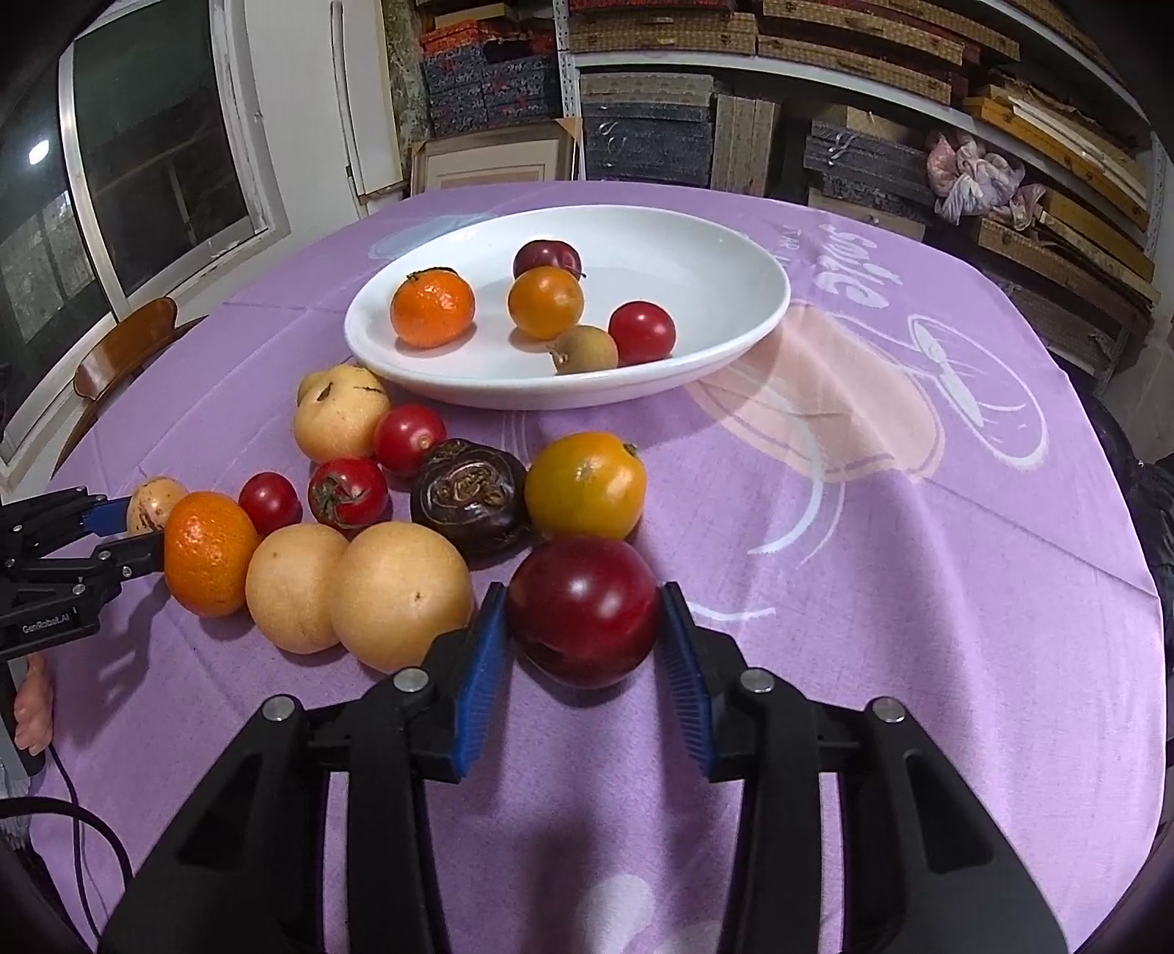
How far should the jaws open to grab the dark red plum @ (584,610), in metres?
roughly 0.036 metres

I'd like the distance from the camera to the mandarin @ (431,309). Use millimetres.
roughly 208 millimetres

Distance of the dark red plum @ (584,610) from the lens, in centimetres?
roughly 9.9 centimetres

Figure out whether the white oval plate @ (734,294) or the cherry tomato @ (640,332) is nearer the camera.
the cherry tomato

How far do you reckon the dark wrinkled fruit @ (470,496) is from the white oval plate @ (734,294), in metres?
roughly 0.198 metres

